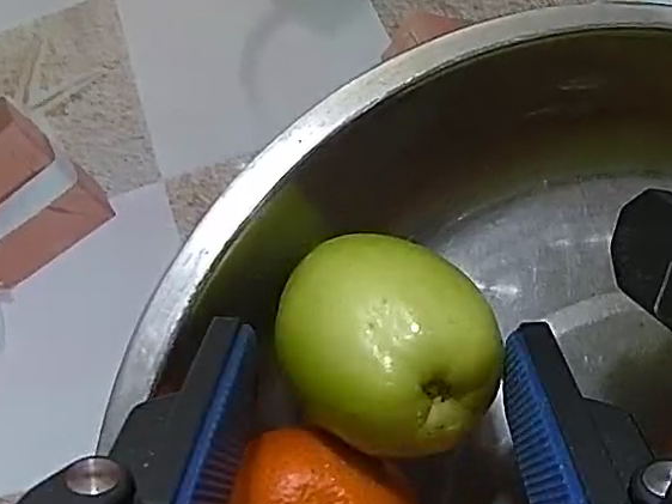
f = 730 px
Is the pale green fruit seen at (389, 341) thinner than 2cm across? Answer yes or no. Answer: No
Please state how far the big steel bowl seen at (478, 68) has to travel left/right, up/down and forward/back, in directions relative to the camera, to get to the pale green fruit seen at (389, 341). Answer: 2.1cm left / 4.4cm down / 5.4cm back
